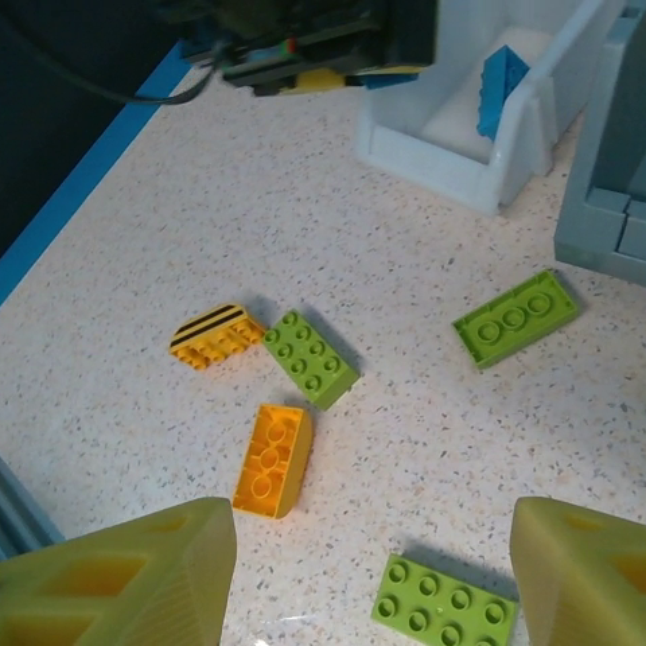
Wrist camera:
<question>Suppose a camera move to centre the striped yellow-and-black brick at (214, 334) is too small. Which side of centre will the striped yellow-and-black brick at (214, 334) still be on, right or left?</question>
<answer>Left</answer>
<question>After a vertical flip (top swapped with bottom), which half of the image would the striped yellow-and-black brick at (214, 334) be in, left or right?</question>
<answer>Left</answer>
